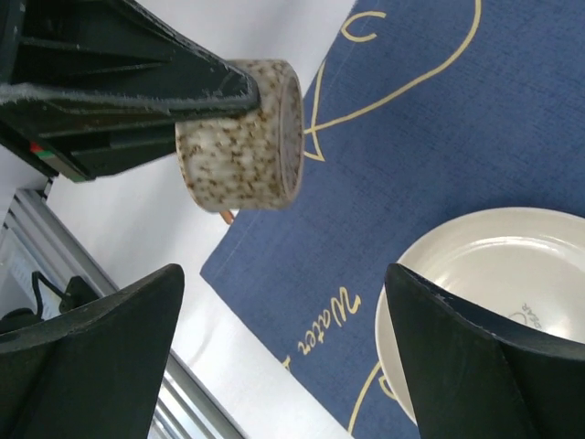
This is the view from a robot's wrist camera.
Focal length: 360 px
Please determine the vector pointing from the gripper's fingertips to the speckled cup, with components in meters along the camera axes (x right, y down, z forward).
(-0.016, -0.043, -0.009)
